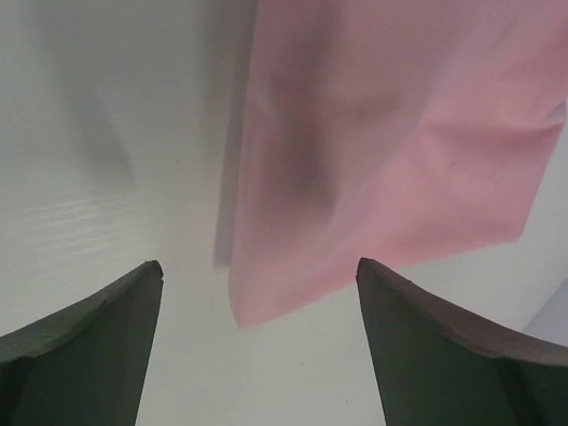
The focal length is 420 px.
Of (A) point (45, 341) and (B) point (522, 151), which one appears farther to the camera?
(B) point (522, 151)

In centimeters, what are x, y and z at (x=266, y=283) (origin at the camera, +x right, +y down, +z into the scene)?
(-0.8, 3.3, 19.5)

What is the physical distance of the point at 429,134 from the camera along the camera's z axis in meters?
0.220

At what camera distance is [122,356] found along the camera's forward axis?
107 mm

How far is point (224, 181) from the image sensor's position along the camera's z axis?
7.70 inches

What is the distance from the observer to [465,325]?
0.088 m

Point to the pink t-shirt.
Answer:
(401, 118)

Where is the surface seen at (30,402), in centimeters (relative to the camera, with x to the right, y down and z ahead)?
(-4.1, 3.1, 6.5)

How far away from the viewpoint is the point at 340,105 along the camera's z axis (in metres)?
0.158

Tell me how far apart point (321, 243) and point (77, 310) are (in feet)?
0.397

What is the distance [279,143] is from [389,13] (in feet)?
0.191

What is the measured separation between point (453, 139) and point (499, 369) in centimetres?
18.6

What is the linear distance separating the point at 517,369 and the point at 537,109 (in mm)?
212

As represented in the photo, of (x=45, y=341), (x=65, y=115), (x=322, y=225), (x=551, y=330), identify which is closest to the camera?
(x=45, y=341)

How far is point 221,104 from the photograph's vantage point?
17.0 cm

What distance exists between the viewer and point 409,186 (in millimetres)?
231

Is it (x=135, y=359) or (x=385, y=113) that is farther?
(x=385, y=113)

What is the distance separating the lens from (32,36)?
0.124m
